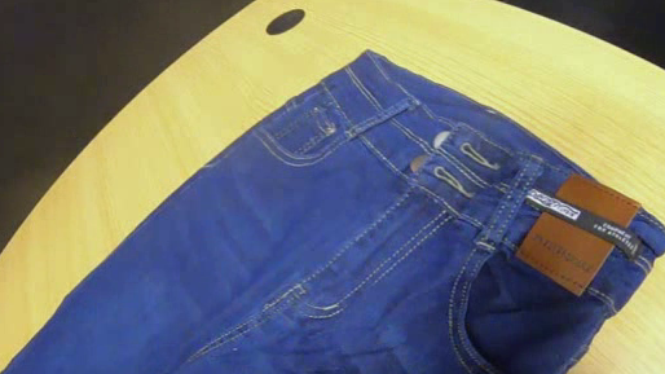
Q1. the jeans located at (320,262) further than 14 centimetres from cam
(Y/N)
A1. Y.

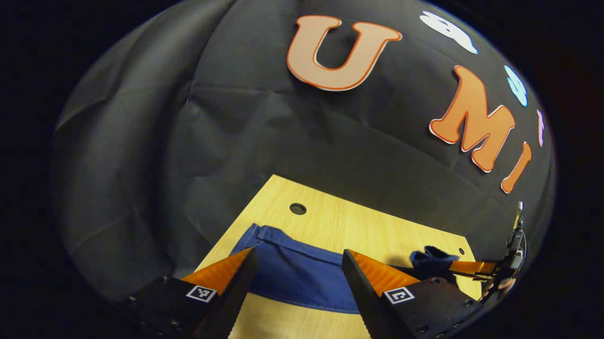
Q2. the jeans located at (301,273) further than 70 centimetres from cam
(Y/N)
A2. N.

